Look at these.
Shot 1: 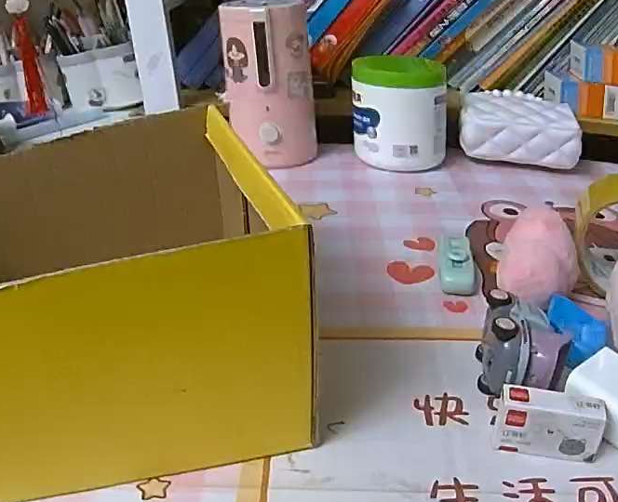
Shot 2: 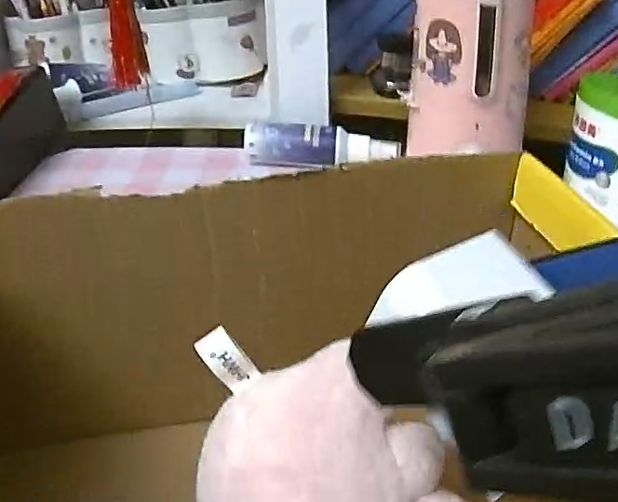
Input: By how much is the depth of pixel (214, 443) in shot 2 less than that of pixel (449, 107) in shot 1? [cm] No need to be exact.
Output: 51 centimeters
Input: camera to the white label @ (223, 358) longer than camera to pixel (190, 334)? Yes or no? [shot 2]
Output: No
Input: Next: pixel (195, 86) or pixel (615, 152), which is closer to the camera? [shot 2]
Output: Pixel (615, 152)
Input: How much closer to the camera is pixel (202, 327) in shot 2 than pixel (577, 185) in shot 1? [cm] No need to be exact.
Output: 39 centimeters
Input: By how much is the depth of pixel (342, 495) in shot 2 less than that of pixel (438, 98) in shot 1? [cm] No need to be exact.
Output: 46 centimeters
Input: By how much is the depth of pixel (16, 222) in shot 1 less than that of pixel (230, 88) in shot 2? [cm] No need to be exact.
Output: 27 centimeters
